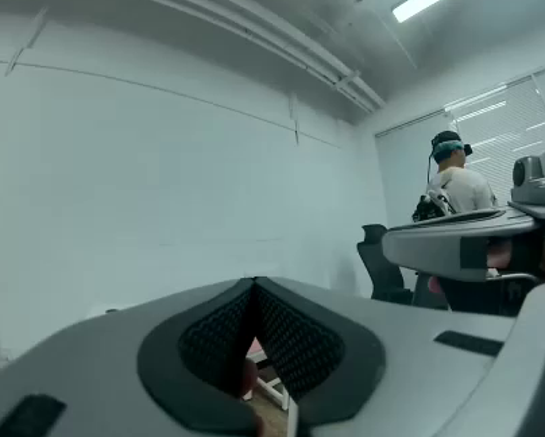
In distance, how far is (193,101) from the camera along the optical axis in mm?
1238

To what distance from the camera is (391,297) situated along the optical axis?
1461 millimetres

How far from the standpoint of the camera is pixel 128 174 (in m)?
0.984

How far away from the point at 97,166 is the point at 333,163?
220.9 cm

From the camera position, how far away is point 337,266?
85.11 inches

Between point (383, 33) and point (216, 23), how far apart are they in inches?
90.07

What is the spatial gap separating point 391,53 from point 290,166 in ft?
7.738

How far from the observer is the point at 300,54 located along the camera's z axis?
1.451 meters

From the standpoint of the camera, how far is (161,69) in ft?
3.515

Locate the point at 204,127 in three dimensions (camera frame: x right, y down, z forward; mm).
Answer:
(-482, -644, 1295)

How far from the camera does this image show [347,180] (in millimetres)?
2413

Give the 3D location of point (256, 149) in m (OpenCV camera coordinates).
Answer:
(-0.121, -0.563, 1.580)

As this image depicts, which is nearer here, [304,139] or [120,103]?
[120,103]

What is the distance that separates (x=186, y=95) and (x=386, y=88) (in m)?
2.588

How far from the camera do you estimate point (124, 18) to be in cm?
83.8

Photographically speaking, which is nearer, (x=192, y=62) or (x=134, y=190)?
(x=134, y=190)

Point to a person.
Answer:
[459, 192]

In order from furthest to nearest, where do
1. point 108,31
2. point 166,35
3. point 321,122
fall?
point 321,122 → point 166,35 → point 108,31
